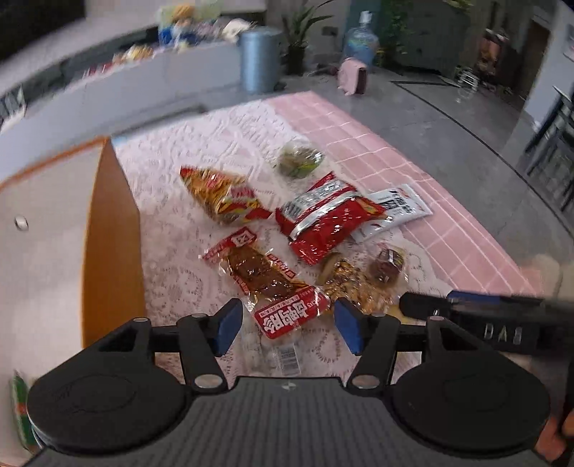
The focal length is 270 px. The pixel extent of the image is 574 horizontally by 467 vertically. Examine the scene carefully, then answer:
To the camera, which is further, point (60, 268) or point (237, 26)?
point (237, 26)

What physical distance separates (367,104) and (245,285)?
1609 mm

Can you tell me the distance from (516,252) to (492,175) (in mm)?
569

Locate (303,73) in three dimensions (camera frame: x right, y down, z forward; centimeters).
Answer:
(11.2, -122.9, 169.8)

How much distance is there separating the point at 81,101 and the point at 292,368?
161.1 cm

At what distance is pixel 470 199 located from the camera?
1041 millimetres

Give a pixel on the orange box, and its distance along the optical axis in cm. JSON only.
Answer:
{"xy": [108, 252], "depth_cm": 16.6}

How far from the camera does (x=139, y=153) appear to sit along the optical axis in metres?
0.373

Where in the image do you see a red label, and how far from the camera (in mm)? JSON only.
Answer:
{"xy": [291, 316], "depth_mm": 215}

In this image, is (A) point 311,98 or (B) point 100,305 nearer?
(B) point 100,305

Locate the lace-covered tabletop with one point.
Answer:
[172,230]

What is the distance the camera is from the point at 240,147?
39.0 cm

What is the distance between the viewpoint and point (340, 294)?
0.236 metres

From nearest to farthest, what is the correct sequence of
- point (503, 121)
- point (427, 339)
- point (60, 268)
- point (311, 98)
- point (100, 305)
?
point (427, 339), point (100, 305), point (60, 268), point (311, 98), point (503, 121)

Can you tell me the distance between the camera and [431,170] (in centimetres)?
112.3

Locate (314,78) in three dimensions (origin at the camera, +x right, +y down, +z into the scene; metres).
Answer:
(0.184, -1.149, 1.649)

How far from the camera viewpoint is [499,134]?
1664 millimetres

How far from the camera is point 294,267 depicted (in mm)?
274

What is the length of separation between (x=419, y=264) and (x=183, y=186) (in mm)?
311

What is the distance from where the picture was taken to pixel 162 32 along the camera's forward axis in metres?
1.119
